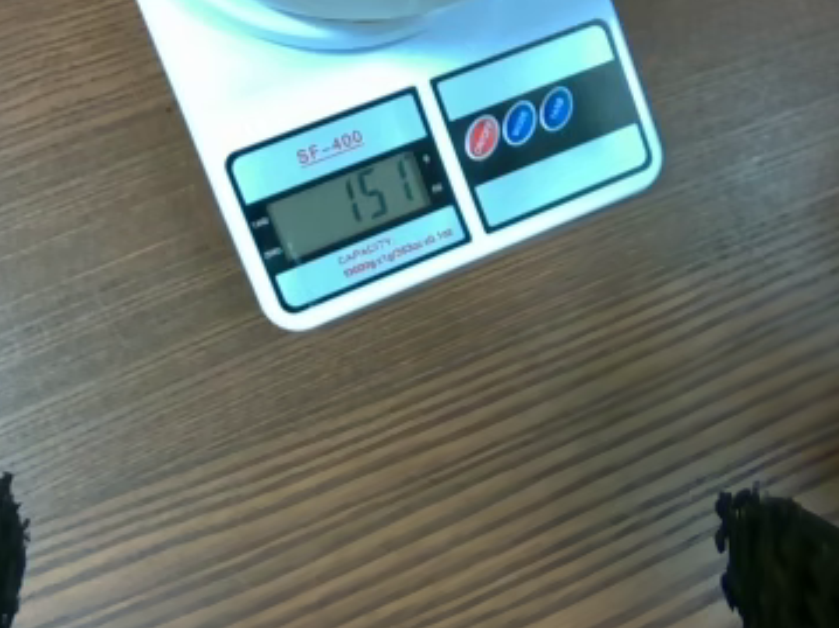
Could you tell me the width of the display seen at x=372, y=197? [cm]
2.0 cm
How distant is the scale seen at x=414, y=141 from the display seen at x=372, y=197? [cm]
2.4 cm
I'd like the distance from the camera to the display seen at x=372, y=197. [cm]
25.2 cm
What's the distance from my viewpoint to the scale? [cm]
25.4 cm
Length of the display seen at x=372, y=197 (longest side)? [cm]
5.0 cm
